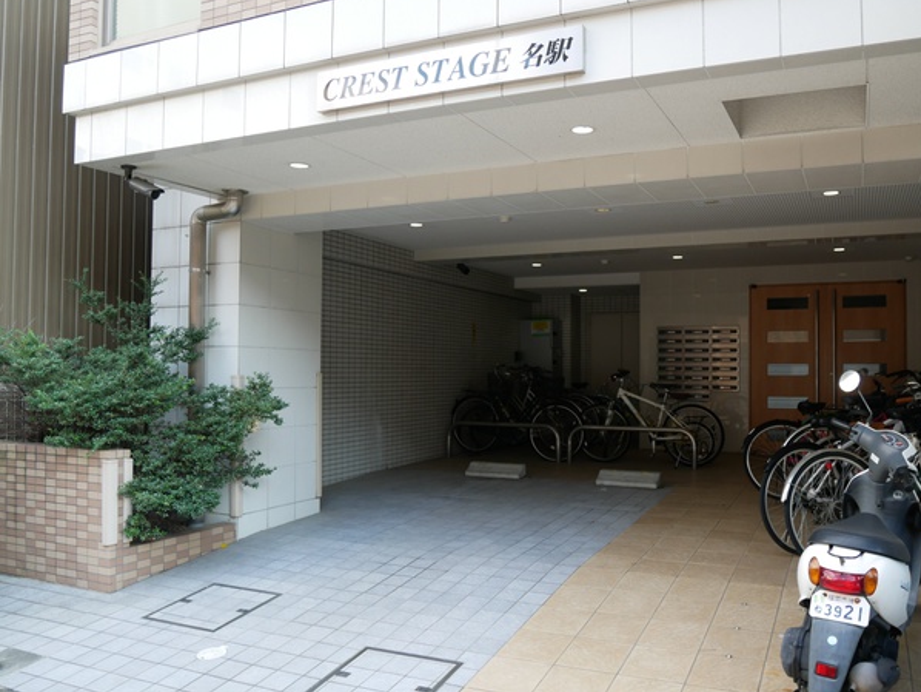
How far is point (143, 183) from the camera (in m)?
4.497
